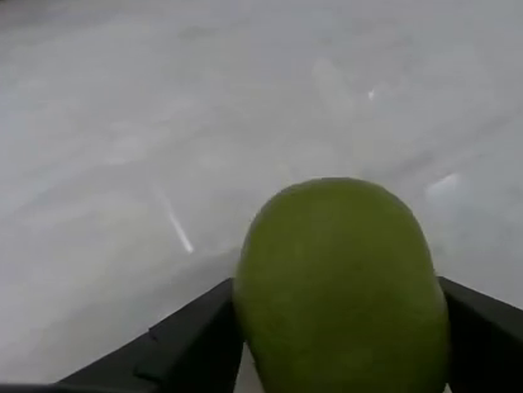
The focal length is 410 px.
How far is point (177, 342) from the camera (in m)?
0.069
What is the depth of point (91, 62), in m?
0.116
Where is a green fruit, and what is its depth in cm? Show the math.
Position in the image: (340, 306)
Opposite edges: (250, 348), (440, 289)
Size in the image = sqrt((440 - 250)^2 + (348 - 289)^2) = 199 px
Actual size ≈ 4.2 cm
Depth = focal length * actual size / size in the image = 410 * 4.2 / 199 = 8.7 cm
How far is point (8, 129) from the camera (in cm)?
11.0
